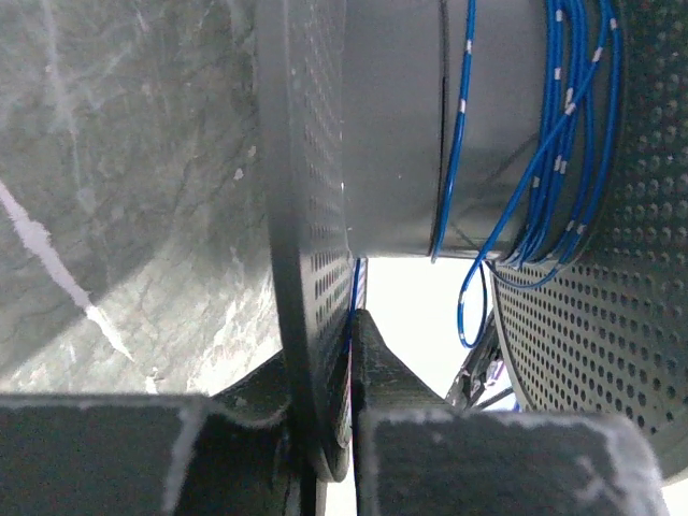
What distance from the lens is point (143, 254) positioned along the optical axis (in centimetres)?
15.3

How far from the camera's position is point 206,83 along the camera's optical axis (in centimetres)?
15.7

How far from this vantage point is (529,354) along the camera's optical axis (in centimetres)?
15.7

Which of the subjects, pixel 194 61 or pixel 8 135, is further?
pixel 194 61

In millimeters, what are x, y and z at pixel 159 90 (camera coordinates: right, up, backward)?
(-56, 51, -144)

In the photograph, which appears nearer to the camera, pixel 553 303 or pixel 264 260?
pixel 553 303

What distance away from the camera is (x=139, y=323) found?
0.157m

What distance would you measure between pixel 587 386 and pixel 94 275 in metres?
0.144

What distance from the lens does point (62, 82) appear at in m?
0.122

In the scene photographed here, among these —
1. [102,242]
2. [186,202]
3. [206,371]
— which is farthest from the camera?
[206,371]

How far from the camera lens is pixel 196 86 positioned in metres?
0.154

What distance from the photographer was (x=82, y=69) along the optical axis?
12.5cm

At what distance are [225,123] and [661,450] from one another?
158 mm

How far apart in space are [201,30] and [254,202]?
2.53 inches

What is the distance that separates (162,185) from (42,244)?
40 mm

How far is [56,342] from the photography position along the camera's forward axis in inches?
5.36

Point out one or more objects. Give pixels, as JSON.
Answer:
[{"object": "cables", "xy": [555, 129]}]

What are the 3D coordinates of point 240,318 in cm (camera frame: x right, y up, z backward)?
(-4.4, -2.6, -19.8)
